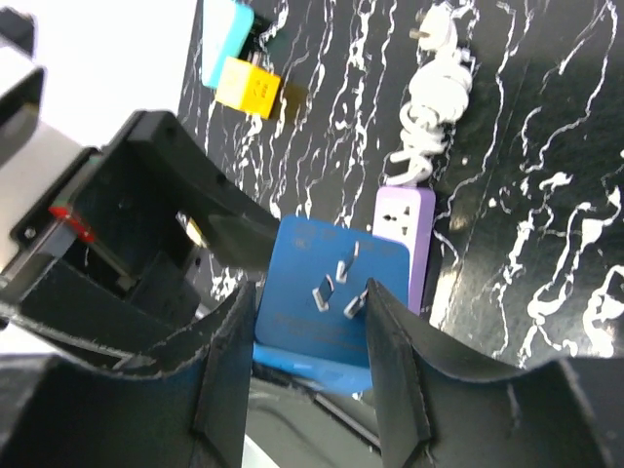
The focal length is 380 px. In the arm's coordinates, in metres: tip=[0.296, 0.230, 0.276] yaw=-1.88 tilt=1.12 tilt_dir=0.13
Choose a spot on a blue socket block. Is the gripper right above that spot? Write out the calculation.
Blue socket block: pixel (315, 345)
Where the gripper would land: (311, 287)
Gap right in the image ≈ 0.007 m
Gap up in the image ≈ -0.020 m
Image right, in the arm's axes = (cos(yaw), sin(yaw)) = (cos(-1.88), sin(-1.88)) = (-0.304, -0.953)
Image up, in the arm's axes = (-sin(yaw), cos(yaw)) = (0.953, -0.304)
Move = gap right × image right + gap up × image up = 0.007 × (-0.304, -0.953) + (-0.020) × (0.953, -0.304) = (-0.021, -0.001) m
Goal = tip + move = (0.296, 0.230) + (-0.021, -0.001) = (0.275, 0.229) m
Length of the move = √((-0.021)² + (-0.001)²) = 0.021 m
Lined up (within 0.02 m)? 0.021 ≥ 0.02, so no
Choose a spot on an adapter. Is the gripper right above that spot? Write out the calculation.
Adapter: pixel (404, 209)
Where the gripper would land: (311, 287)
Gap right in the image ≈ -0.075 m (as if seen from straight overhead; perspective puts the point's pixel right of the landing spot)
Gap up in the image ≈ 0.064 m
Image right, in the arm's axes = (cos(yaw), sin(yaw)) = (cos(-1.88), sin(-1.88)) = (-0.304, -0.953)
Image up, in the arm's axes = (-sin(yaw), cos(yaw)) = (0.953, -0.304)
Move = gap right × image right + gap up × image up = -0.075 × (-0.304, -0.953) + 0.064 × (0.953, -0.304) = (0.084, 0.052) m
Goal = tip + move = (0.296, 0.230) + (0.084, 0.052) = (0.380, 0.282) m
Length of the move = √(0.084² + 0.052²) = 0.099 m
Lined up (within 0.02 m)? 0.099 ≥ 0.02, so no
